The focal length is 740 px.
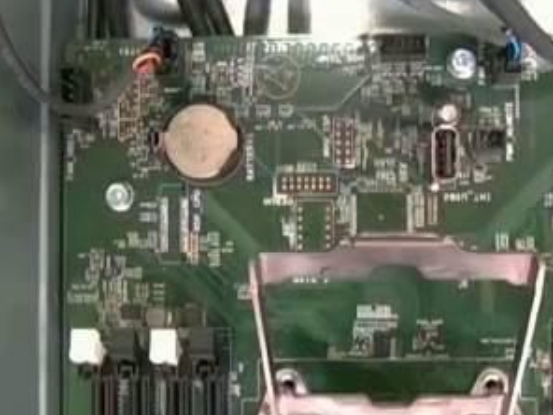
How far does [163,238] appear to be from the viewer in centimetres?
20.8

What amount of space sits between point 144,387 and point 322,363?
48 millimetres

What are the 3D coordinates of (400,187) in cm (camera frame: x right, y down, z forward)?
(3.4, -0.5, 20.1)

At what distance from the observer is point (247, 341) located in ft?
0.665

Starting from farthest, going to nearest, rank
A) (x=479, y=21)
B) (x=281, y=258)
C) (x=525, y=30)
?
1. (x=479, y=21)
2. (x=281, y=258)
3. (x=525, y=30)

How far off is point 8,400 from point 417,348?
0.343ft

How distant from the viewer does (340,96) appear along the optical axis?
20.6 cm

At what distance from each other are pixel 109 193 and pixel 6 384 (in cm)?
5.7

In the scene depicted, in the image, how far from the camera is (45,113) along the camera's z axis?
20.8 cm

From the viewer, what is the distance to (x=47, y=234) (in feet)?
0.679

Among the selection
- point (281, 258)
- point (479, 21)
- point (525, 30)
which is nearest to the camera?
point (525, 30)

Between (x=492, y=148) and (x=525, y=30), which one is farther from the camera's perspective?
(x=492, y=148)

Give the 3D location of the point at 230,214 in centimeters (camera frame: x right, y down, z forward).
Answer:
(-1.2, 0.2, 20.7)

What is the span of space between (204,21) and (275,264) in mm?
77

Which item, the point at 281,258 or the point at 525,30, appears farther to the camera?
the point at 281,258

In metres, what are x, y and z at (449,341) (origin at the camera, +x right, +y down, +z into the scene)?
(0.047, 0.036, 0.196)

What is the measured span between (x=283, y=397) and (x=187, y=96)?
0.283ft

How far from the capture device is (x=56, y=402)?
0.672 ft

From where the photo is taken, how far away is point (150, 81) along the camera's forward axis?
8.38 inches

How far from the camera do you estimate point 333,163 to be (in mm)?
204

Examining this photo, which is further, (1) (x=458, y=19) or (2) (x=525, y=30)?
(1) (x=458, y=19)

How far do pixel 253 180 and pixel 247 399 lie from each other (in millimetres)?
60

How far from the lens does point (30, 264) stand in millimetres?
200
